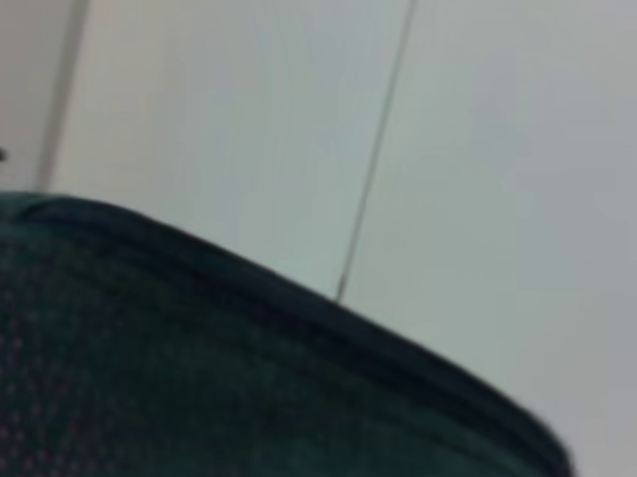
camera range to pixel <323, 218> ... 73.5 cm
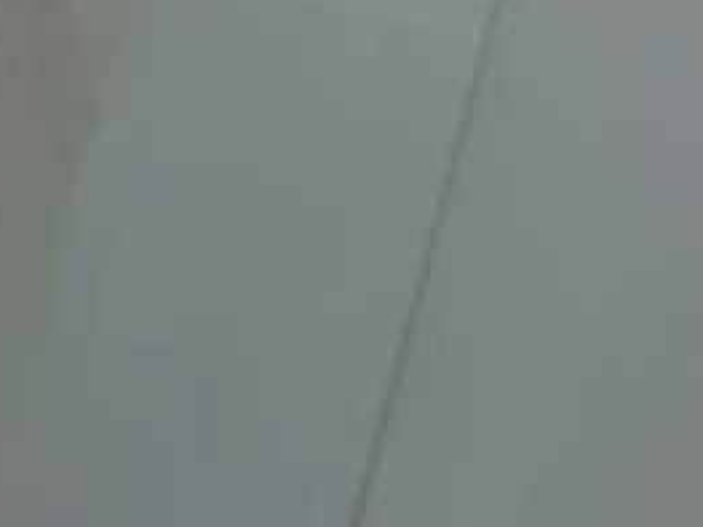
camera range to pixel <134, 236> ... 102.7 cm
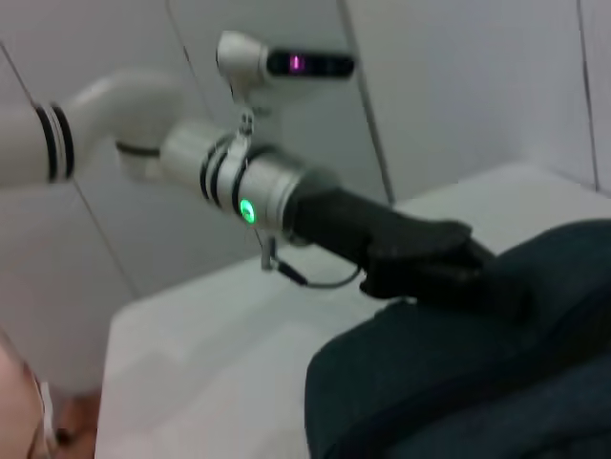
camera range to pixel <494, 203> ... 76.6 cm
